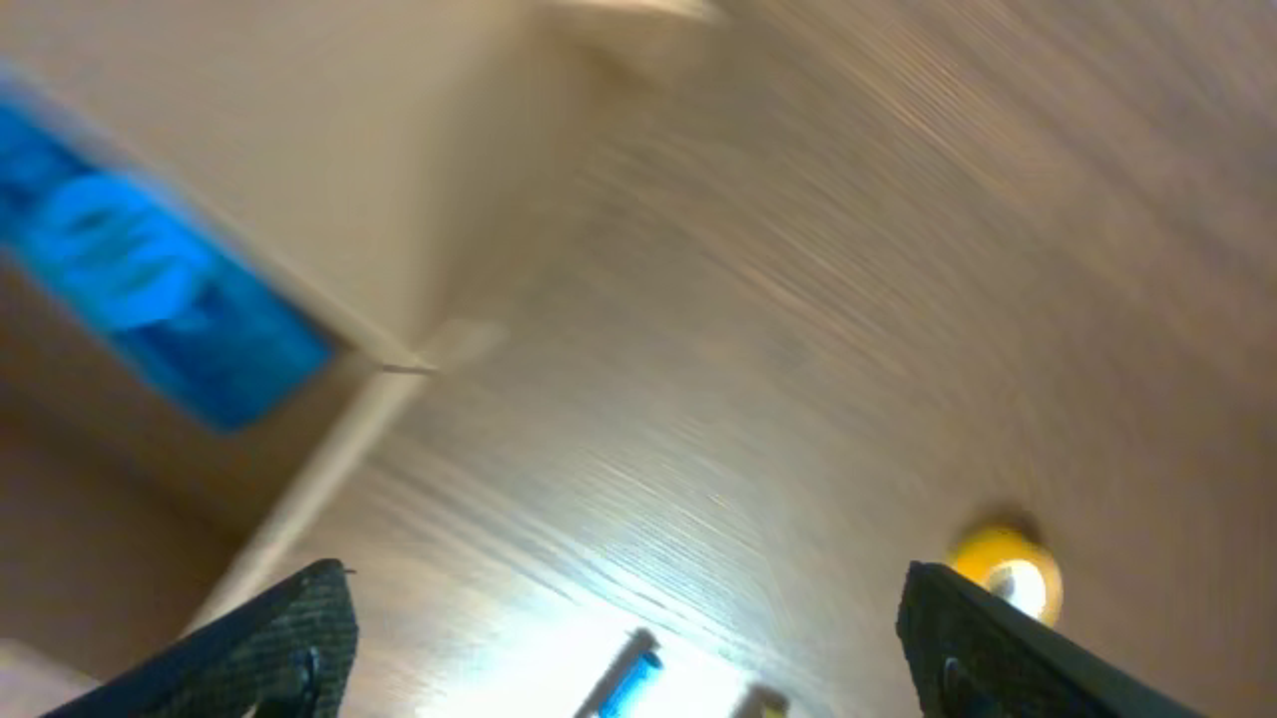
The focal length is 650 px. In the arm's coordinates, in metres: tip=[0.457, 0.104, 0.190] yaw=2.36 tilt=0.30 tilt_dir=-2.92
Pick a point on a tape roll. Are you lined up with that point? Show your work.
Tape roll: pixel (1000, 559)
Spot straight below the gripper: (561, 357)
Error right in the picture ≈ 0.217 m
Error up in the picture ≈ -0.107 m
Picture right, in the arm's axes = (cos(yaw), sin(yaw)) = (cos(2.36), sin(2.36)) = (-0.710, 0.704)
Picture up, in the arm's axes = (-sin(yaw), cos(yaw)) = (-0.704, -0.710)
Move = error right * picture right + error up * picture up = 0.217 * (-0.710, 0.704) + (-0.107) * (-0.704, -0.710) = (-0.079, 0.229) m
Goal = tip + move = (0.457, 0.104) + (-0.079, 0.229) = (0.378, 0.333) m
Distance to move = sqrt((-0.079)^2 + 0.229^2) = 0.242 m
Lined up (within 0.02 m)? 0.242 >= 0.02, so no
